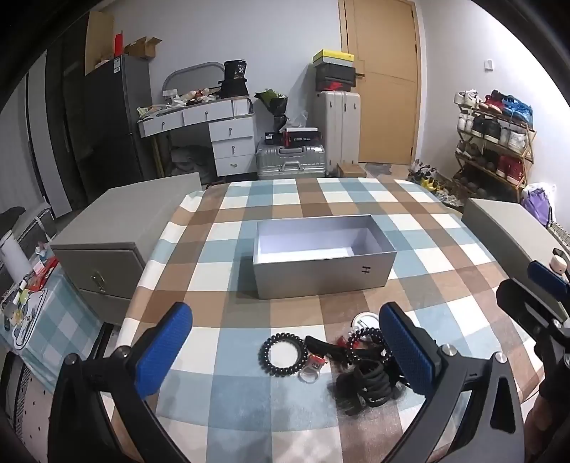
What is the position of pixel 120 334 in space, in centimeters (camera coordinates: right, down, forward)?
(-23.3, 12.9, 22.5)

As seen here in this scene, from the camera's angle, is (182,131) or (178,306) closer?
(178,306)

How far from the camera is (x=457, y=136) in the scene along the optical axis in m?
1.383

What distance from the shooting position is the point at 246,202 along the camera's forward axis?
0.522m

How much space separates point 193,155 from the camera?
173.9 cm

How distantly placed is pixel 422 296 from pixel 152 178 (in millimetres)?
2140

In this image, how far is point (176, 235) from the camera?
1.375 ft

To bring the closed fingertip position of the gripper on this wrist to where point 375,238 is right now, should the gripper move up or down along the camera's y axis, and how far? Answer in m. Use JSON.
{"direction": "up", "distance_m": 0.042}

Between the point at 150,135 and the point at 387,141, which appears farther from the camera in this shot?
the point at 387,141

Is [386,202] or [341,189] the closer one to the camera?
[386,202]

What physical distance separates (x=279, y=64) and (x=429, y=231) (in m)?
1.986

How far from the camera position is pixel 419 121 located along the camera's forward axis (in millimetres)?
1819

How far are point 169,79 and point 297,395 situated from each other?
2.347 meters

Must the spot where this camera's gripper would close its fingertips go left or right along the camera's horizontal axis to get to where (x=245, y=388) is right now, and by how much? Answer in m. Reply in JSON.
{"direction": "left", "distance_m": 0.041}

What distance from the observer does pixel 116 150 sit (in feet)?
4.524

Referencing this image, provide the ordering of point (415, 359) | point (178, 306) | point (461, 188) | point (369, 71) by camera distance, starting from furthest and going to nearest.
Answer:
1. point (369, 71)
2. point (461, 188)
3. point (178, 306)
4. point (415, 359)

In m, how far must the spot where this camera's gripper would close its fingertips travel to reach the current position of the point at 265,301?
0.163

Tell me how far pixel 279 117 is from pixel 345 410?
78.33 inches

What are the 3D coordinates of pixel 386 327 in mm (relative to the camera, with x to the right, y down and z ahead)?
(50, 42, 95)

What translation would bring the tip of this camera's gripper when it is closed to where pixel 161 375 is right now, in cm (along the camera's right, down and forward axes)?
(-5.0, 1.9, -6.4)

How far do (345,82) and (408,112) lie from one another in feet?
3.225

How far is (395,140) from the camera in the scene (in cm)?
200.0

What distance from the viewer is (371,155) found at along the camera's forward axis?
2.121m

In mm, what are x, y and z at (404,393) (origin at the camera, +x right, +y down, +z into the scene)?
(126, 159, 166)

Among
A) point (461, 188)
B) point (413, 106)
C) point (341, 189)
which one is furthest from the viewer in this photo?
point (413, 106)

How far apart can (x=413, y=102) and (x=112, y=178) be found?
3167 millimetres

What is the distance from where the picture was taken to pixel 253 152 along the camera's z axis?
160.6 centimetres
